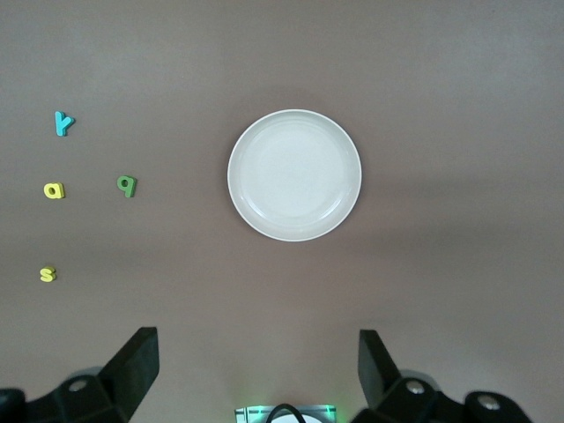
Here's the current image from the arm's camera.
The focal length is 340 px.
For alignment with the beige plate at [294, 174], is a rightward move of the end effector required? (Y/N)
Y.
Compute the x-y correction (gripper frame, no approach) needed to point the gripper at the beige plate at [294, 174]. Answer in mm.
You'd move 30 mm to the right and 76 mm up.
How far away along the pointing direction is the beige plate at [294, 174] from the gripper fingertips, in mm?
Estimated 371 mm.
